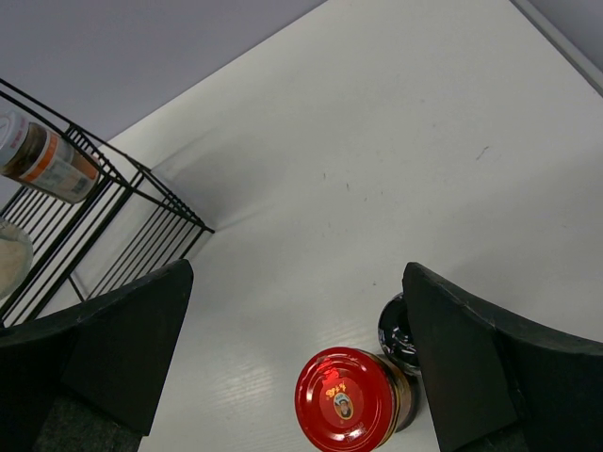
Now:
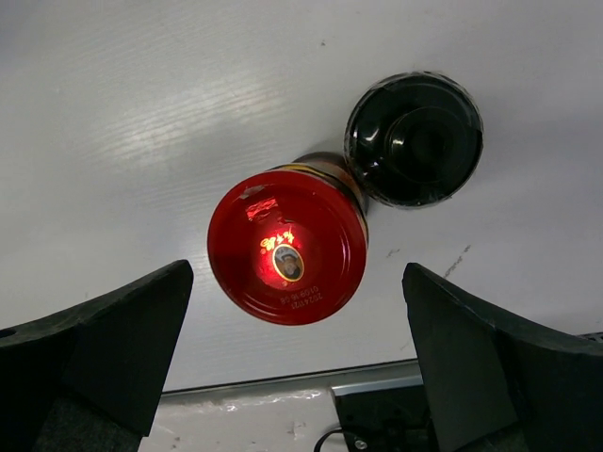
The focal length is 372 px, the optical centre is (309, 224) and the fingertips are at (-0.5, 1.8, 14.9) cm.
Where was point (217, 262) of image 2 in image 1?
[300, 413]
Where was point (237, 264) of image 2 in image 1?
[312, 411]
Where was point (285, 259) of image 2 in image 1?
[341, 403]
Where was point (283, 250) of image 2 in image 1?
[339, 397]
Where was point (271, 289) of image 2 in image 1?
[334, 427]
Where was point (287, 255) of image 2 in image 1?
[342, 400]
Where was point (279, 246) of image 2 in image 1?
[337, 394]
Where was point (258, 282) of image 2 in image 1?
[325, 422]
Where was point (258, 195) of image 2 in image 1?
[324, 362]
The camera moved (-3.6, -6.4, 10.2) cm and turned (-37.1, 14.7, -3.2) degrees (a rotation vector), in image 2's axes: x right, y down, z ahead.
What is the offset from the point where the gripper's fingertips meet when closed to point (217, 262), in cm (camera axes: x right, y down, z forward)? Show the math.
In image 1: (300, 413)
Lens distortion: small
Without the rotation = (300, 413) rotated by (37.1, -14.7, 3.2) degrees = (201, 155)
Parallax in y = 155 - 262 = -107 px
Pixels from centre = 155 - 224 = -69 px
Depth = (focal length × move down - pixels from centre × move ahead) / parallax = (372 × (-6.4) - (-69) × 10.2) / (-107) = (-2380.8 - (-703.8)) / (-107) = -1677 / (-107) = 15.7 cm
Right of the camera = (x - centre x) × depth / focal length = (217 - 309) × 15.7 / 372 = -3.9 cm
Down from the camera = (y - centre y) × depth / focal length = (262 - 224) × 15.7 / 372 = 1.6 cm
From the fingertips = (right, down, depth) - fingertips = (-3.9, 1.6, 15.7) - (-0.5, 1.8, 14.9) = (-3.4, -0.2, 0.8) cm
Would the fingertips close on that exact spot? maybe
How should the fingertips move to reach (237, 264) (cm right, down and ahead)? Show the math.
In image 1: (312, 411)
Lens distortion: small
Without the rotation = (312, 411) rotated by (37.1, -14.7, 3.2) degrees = (212, 153)
Parallax in y = 153 - 264 = -111 px
Pixels from centre = 153 - 224 = -71 px
Depth = (focal length × move down - pixels from centre × move ahead) / parallax = (372 × (-6.4) - (-71) × 10.2) / (-111) = (-2380.8 - (-724.2)) / (-111) = -1656.6 / (-111) = 14.9 cm
Right of the camera = (x - centre x) × depth / focal length = (237 - 309) × 14.9 / 372 = -2.9 cm
Down from the camera = (y - centre y) × depth / focal length = (264 - 224) × 14.9 / 372 = 1.6 cm
From the fingertips = (right, down, depth) - fingertips = (-2.9, 1.6, 14.9) - (-0.5, 1.8, 14.9) = (-2.4, -0.2, 0.0) cm
Would the fingertips close on that exact spot? maybe
